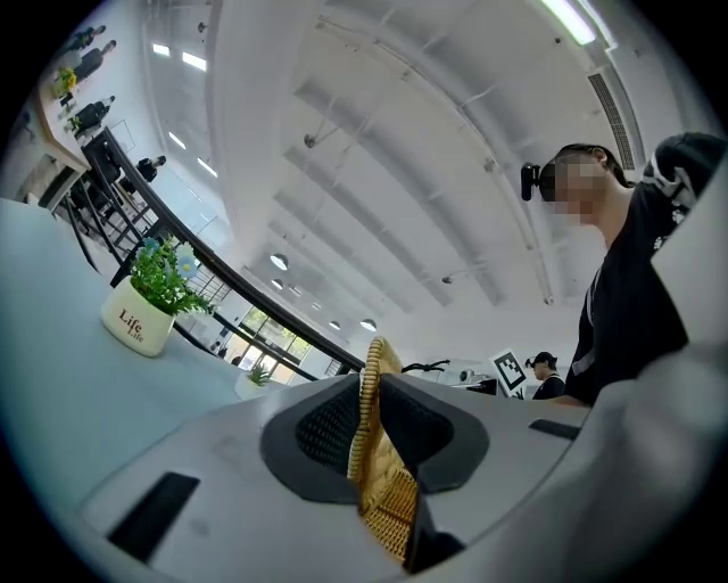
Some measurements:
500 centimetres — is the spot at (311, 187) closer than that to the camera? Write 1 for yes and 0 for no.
1
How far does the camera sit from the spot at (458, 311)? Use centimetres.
approximately 434.2 centimetres
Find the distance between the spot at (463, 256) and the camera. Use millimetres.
approximately 2980 millimetres
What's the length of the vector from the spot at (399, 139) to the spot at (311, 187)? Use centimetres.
approximately 228.9 centimetres
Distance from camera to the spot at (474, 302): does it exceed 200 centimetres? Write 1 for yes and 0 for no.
1
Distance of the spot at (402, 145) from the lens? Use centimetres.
approximately 205.8 centimetres
